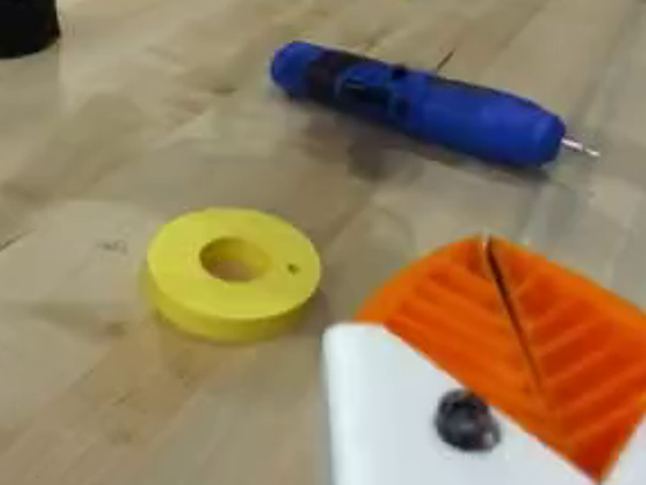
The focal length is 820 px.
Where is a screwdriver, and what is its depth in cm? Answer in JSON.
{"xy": [486, 123], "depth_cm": 54.1}
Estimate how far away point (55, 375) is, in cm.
36.8
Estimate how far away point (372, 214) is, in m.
0.499
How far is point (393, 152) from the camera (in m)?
0.563
